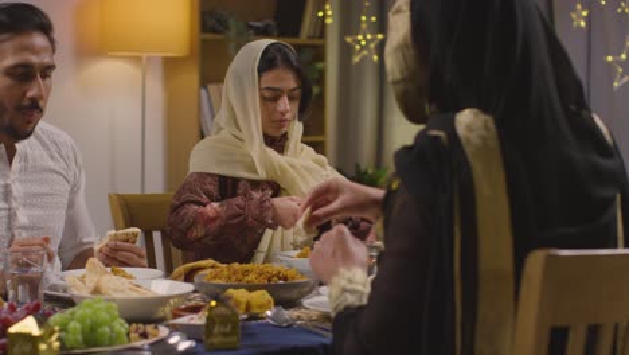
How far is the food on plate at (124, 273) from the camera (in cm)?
236.3
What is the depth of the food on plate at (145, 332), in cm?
187.8
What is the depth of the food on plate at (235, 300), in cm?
211.9
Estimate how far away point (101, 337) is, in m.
1.78
